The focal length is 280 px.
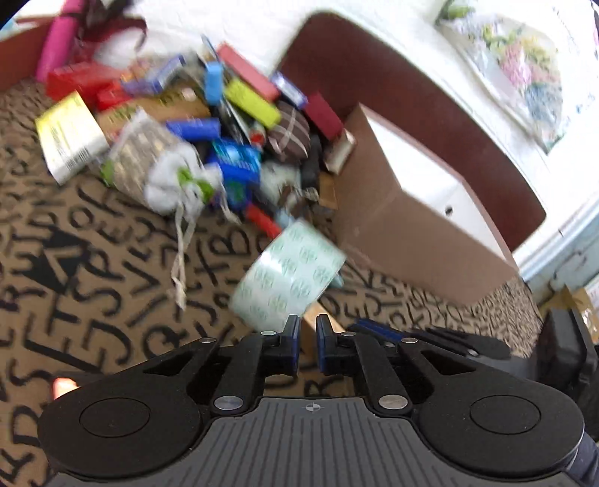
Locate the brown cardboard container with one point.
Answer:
(419,195)

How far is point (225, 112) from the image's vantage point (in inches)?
10.44

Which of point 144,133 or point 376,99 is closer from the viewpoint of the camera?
point 144,133

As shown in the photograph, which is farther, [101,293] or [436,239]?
[436,239]

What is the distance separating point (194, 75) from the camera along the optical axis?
272 mm

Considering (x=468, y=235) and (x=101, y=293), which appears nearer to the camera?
(x=101, y=293)

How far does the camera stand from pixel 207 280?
228 millimetres

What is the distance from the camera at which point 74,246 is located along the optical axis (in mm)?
167

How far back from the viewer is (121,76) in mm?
246

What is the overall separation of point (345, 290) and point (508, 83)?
0.521 meters

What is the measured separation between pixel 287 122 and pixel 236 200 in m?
0.123

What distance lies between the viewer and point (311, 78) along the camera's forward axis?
1.313 ft

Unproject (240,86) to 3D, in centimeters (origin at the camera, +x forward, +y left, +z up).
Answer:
(25.1, 7.3, 17.6)

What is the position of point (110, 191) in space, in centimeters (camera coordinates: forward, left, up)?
(21.7, 19.4, 6.1)

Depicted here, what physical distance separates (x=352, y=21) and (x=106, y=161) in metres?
0.409

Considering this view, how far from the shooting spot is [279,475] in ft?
0.126

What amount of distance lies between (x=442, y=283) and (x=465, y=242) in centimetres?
9.0

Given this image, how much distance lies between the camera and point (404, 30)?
1.132 feet
